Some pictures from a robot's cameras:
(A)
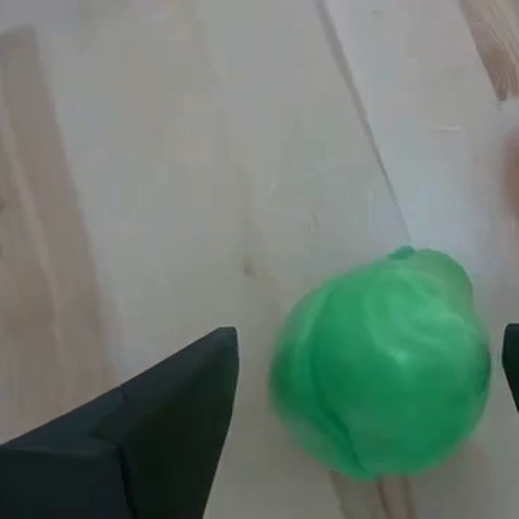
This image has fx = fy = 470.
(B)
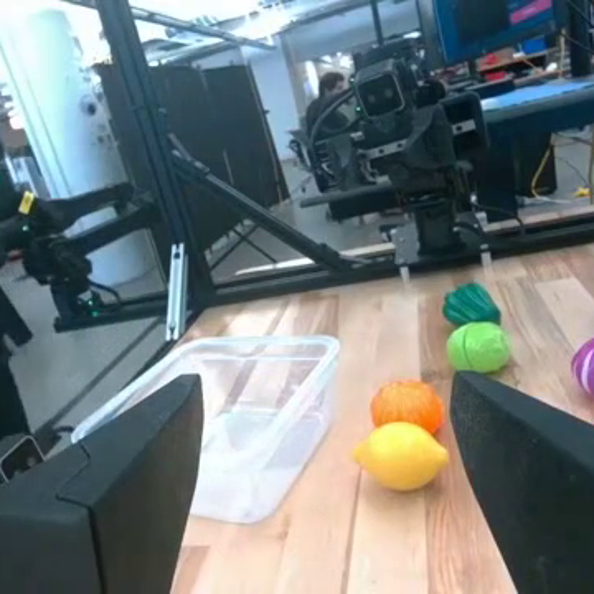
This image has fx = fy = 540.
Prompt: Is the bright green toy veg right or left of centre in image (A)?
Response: right

